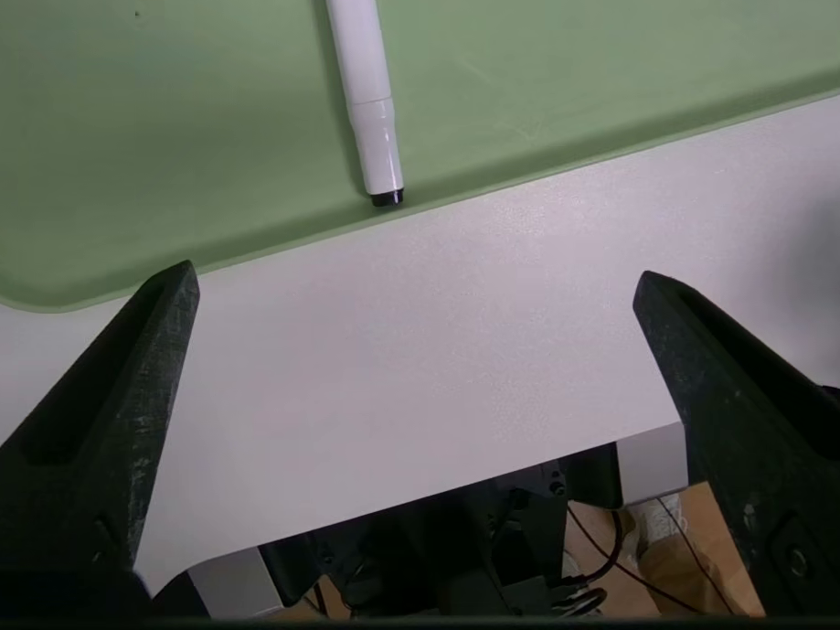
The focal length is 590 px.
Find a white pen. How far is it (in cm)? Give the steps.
Location: (365, 81)
Endpoints: (344, 91), (389, 83)
Size in the image = sqrt((389 - 344)^2 + (91 - 83)^2) = 46 px
Physical size: about 1.5 cm
Depth = focal length * physical size / size in the image = 590 * 1.5 / 46 = 19.2 cm
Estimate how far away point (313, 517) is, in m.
0.28
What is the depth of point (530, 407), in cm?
26.9
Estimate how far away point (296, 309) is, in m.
0.24
